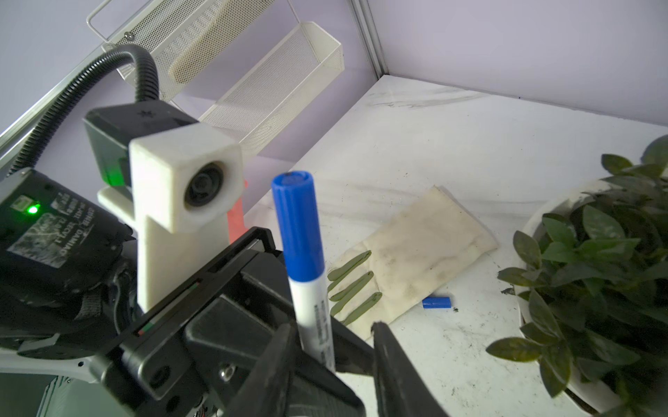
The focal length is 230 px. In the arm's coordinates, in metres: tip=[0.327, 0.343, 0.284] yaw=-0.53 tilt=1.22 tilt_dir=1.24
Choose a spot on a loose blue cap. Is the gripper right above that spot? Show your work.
Loose blue cap: pixel (437, 302)
Where the gripper would land: (327, 335)
Offset right in the image ≈ 0.031 m
Offset up in the image ≈ 0.081 m
Image right, in the arm's axes = (cos(yaw), sin(yaw)) = (cos(-0.53), sin(-0.53)) = (0.863, -0.506)
Image up, in the arm's axes = (-sin(yaw), cos(yaw)) = (0.506, 0.863)
Move = offset right × image right + offset up × image up = 0.031 × (0.863, -0.506) + 0.081 × (0.506, 0.863) = (0.068, 0.054) m
New position = tip + move = (0.327, 0.343) + (0.068, 0.054) = (0.395, 0.397) m
Length of the move = √(0.068² + 0.054²) = 0.087 m
Lined up (within 0.02 m)? 0.087 ≥ 0.02, so no
